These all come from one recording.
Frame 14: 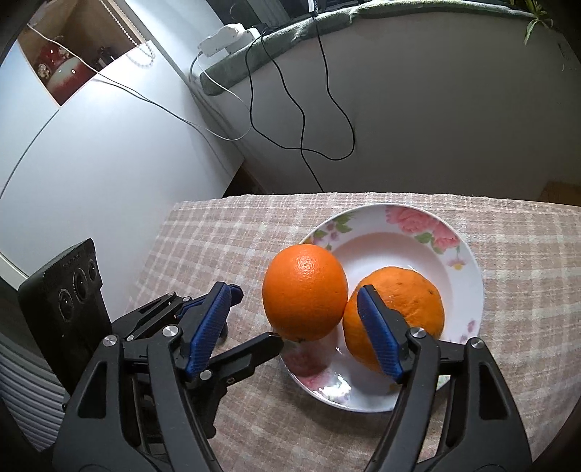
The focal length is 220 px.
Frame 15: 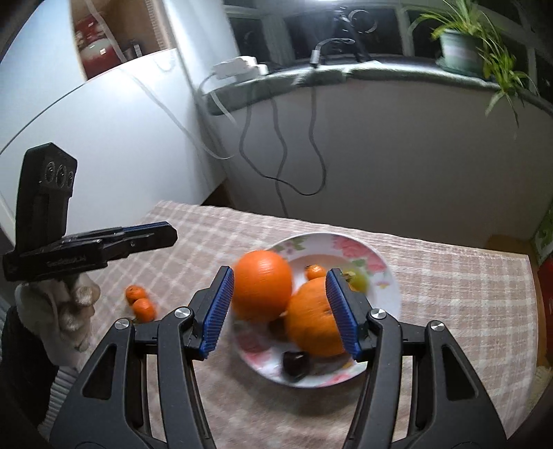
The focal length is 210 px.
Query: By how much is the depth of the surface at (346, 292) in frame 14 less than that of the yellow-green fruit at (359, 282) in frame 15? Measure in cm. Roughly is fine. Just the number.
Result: 6
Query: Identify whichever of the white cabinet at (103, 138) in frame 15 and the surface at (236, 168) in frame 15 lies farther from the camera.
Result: surface at (236, 168) in frame 15
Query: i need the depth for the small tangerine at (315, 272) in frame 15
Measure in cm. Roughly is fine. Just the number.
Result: 23
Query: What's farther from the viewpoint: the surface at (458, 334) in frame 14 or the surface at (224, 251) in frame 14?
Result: surface at (224, 251) in frame 14
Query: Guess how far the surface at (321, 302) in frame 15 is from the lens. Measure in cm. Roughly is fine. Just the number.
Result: 16
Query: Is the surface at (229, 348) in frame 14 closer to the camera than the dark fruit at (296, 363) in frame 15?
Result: No
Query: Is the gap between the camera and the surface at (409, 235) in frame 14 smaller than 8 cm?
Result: No
